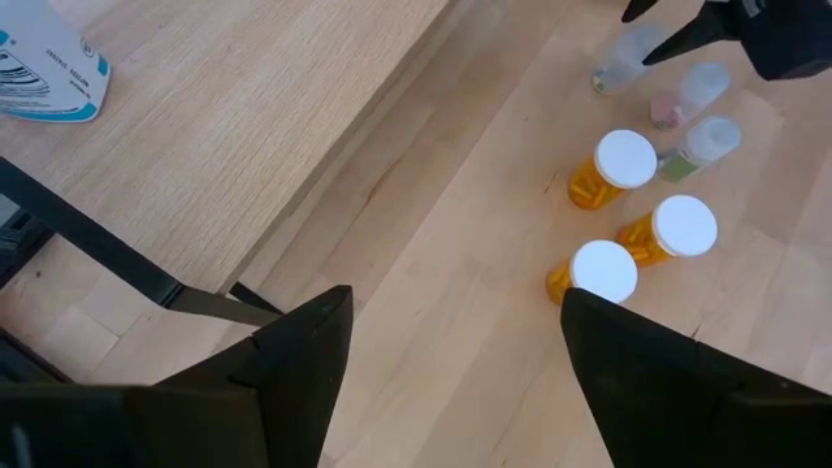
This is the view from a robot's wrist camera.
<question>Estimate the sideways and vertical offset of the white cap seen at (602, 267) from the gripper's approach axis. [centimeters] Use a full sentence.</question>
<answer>The alignment correction needed for the white cap seen at (602, 267) in the end effector's frame is 11.0 cm right and 5.7 cm down.</answer>
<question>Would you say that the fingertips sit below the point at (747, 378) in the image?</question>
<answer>No.</answer>
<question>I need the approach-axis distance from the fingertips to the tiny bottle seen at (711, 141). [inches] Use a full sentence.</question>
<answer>Only counting the approach direction, the tiny bottle seen at (711, 141) is forward of the fingertip plane by 9.1 in.</answer>
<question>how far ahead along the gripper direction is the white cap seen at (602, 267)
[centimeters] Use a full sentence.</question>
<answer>Along the gripper's pointing direction, the white cap seen at (602, 267) lies ahead of the fingertips by 15.8 cm.</answer>
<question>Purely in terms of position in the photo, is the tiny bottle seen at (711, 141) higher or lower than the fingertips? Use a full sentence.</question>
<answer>The tiny bottle seen at (711, 141) is higher in the photo.</answer>
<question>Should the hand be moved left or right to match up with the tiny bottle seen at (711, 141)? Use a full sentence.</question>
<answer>To bring the tool in line with the tiny bottle seen at (711, 141), nudge it right.</answer>
